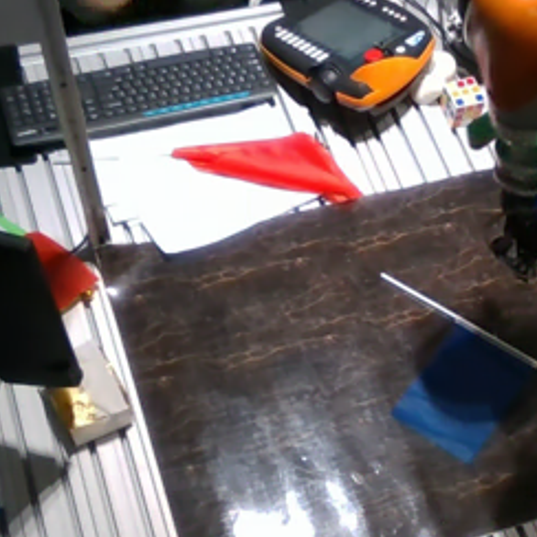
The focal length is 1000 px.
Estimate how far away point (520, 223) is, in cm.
124.1
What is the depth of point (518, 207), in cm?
121.4
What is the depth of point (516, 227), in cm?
124.1
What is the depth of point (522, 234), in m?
1.259
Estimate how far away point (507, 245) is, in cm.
126.0
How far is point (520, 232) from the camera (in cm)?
125.2
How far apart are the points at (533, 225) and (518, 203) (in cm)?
5.8
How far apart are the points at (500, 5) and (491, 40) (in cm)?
3.8
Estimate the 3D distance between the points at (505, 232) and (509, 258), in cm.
3.4
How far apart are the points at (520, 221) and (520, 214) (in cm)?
1.0
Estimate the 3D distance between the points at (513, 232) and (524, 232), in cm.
2.2
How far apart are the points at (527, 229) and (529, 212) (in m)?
0.044
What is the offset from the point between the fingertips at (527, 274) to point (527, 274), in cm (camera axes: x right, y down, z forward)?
-0.3, 0.3, -2.3
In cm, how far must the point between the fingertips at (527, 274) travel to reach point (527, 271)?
2.6
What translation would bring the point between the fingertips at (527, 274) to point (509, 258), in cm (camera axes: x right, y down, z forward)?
-3.5, -1.0, -8.5
